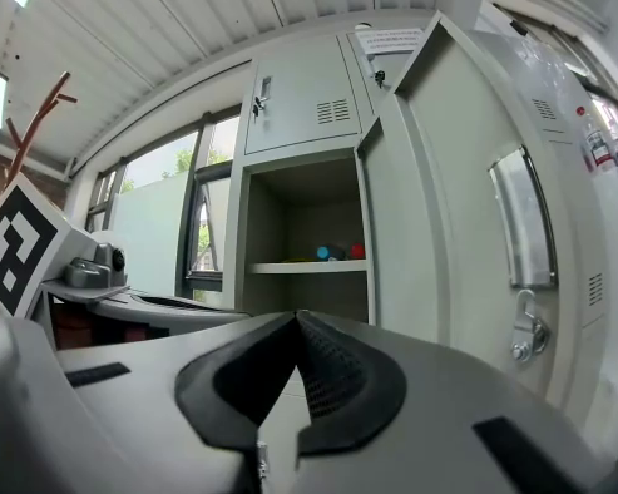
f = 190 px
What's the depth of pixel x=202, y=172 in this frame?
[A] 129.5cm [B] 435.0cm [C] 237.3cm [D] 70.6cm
[A] 129.5cm
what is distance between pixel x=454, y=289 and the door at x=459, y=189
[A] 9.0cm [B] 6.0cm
[A] 9.0cm
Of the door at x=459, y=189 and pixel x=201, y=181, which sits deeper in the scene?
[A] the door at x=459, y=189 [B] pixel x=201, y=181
[B] pixel x=201, y=181
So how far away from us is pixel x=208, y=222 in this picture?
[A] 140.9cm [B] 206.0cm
[A] 140.9cm
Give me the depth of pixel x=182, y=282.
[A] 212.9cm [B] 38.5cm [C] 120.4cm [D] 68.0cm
[C] 120.4cm
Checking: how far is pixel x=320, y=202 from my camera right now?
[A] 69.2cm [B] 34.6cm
[A] 69.2cm
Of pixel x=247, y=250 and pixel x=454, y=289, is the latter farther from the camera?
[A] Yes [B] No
[B] No
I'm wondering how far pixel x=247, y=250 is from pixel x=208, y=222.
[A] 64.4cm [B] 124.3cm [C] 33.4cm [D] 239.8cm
[B] 124.3cm
